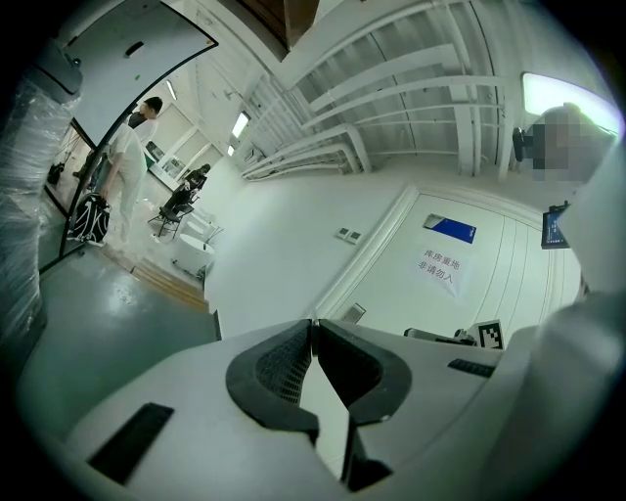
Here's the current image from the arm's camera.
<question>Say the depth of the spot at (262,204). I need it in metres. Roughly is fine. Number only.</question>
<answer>2.7</answer>
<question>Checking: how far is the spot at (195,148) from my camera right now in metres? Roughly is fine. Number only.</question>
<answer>3.3</answer>
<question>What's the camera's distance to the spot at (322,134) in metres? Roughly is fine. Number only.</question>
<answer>1.3</answer>
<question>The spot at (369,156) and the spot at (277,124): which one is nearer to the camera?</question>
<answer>spot at (369,156)</answer>
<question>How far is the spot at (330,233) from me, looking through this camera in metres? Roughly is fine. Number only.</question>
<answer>1.2</answer>
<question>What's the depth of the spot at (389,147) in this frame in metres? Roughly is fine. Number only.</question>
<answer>1.3</answer>
